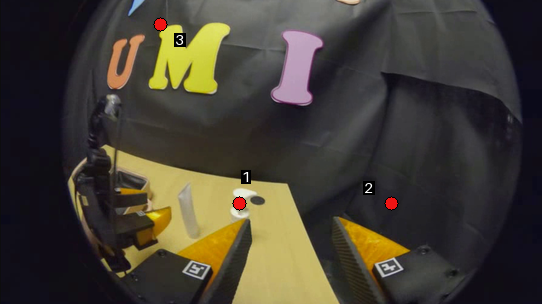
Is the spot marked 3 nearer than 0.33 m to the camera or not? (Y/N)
N
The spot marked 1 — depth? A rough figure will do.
0.44 m
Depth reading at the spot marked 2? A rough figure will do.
0.76 m
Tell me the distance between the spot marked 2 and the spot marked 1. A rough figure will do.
0.71 m
